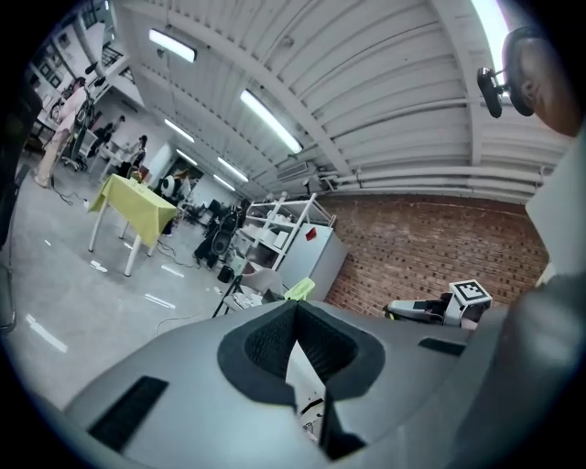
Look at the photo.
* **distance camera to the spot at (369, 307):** 137.2 cm
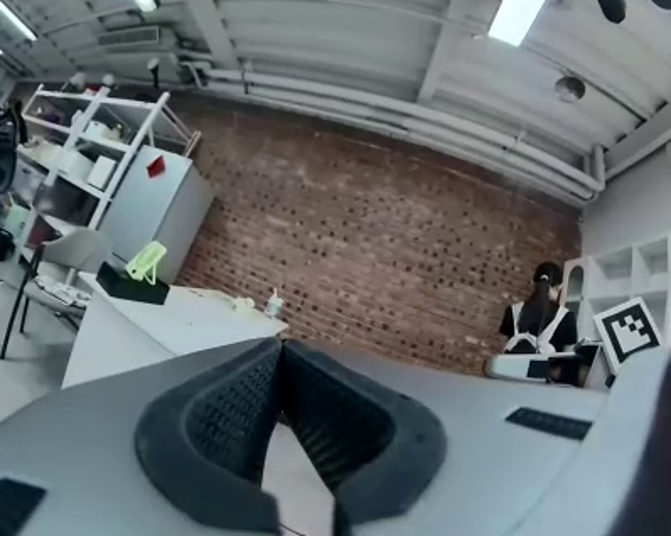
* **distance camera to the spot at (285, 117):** 219.4 cm
